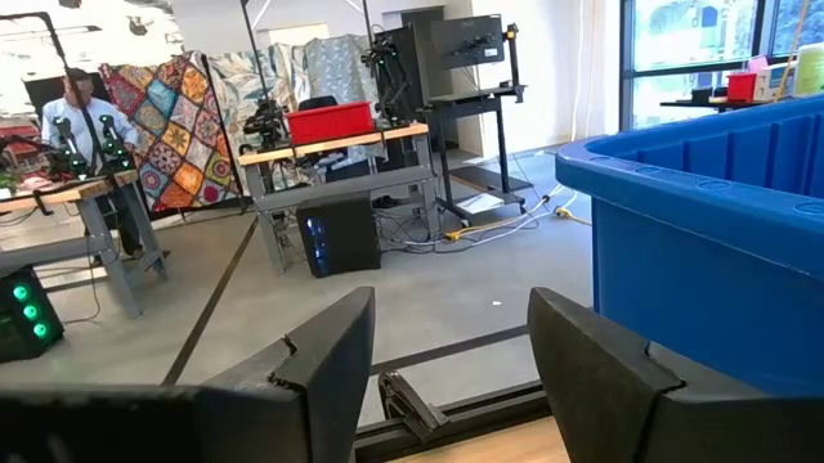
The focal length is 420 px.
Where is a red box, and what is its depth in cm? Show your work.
Position in the image: (322, 124)
Endpoints: (289, 129), (371, 116)
Span in the image = √((371 − 289)² + (129 − 116)²) = 83 px
True span ≈ 53.0 cm
Depth = focal length × true span / span in the image = 420 × 53.0 / 83 = 268.2 cm
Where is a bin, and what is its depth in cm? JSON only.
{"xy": [679, 192], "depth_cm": 16.6}
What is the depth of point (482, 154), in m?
5.22
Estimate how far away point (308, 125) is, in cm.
265.2
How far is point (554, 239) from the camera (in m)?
2.82
